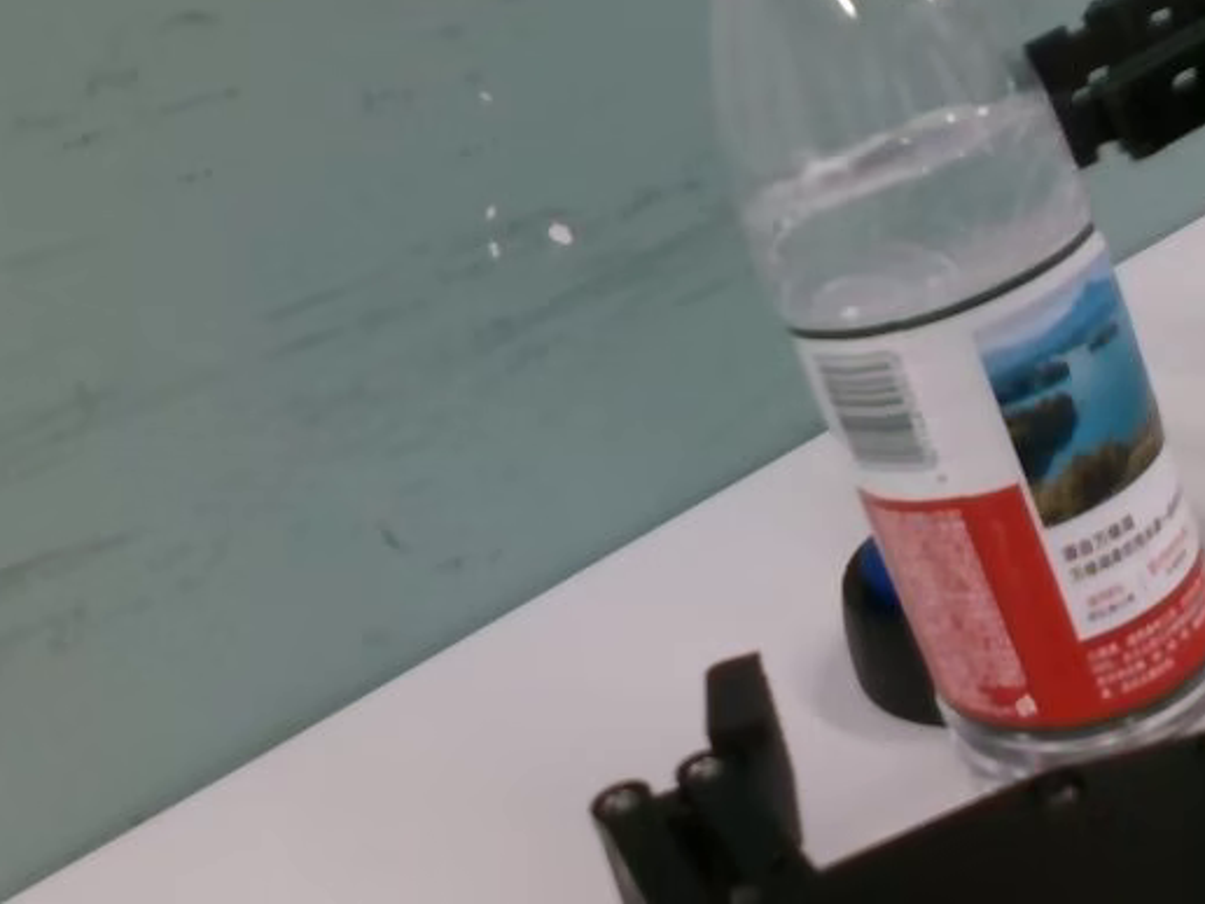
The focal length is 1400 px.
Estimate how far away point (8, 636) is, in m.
0.473
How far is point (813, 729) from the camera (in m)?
0.387
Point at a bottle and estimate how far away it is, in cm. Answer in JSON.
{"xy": [928, 251], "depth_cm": 25.2}
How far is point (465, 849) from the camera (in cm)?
40.0
